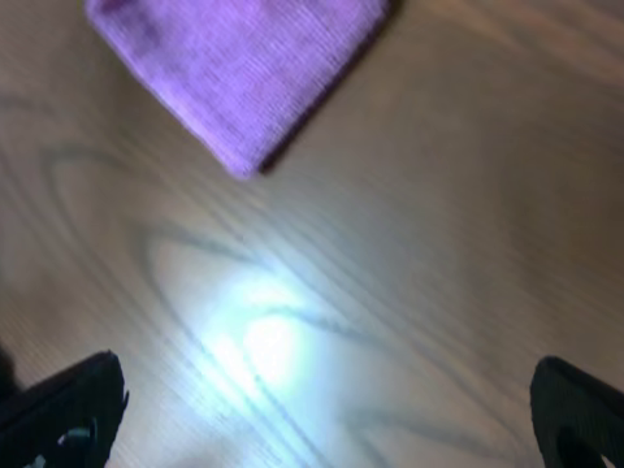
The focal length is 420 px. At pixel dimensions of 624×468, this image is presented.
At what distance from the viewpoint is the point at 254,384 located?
0.879 ft

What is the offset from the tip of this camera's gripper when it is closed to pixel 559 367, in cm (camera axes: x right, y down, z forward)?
(4.8, -0.7, -1.1)

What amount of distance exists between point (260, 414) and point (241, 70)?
21.0cm

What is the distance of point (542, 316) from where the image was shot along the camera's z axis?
21.5 centimetres

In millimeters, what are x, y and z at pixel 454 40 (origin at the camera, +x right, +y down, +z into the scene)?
(81, -110, 237)

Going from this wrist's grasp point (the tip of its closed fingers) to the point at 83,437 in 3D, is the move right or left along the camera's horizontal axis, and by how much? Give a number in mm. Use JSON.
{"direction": "left", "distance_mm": 48}

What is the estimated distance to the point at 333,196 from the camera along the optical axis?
0.840ft

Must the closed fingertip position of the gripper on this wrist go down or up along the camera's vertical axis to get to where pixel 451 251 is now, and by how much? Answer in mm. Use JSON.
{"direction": "up", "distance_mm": 25}

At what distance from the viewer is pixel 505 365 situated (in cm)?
22.0

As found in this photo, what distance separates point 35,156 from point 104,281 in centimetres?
12.3

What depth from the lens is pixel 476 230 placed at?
0.748 ft

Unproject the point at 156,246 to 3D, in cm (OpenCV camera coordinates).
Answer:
(-10.8, 0.9, 29.8)

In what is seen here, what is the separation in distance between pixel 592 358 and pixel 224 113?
241 millimetres

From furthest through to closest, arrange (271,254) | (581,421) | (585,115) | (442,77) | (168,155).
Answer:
(168,155) > (271,254) > (442,77) > (585,115) > (581,421)

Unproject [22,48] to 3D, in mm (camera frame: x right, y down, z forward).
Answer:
(-239, -153, 351)

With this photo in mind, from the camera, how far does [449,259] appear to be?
0.232 metres

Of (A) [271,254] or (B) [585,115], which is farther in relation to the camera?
(A) [271,254]

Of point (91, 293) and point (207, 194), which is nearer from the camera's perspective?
point (207, 194)

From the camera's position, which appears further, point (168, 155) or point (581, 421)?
point (168, 155)

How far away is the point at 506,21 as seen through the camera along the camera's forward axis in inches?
8.96

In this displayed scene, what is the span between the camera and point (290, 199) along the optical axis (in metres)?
0.266

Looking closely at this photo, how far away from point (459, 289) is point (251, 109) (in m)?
0.157

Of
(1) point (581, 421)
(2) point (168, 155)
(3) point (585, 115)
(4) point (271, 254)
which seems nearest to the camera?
(1) point (581, 421)

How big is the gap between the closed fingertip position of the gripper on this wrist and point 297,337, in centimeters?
16.8

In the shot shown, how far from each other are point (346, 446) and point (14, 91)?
0.375 metres

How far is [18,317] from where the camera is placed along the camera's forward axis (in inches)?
13.33

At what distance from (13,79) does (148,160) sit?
0.160 metres
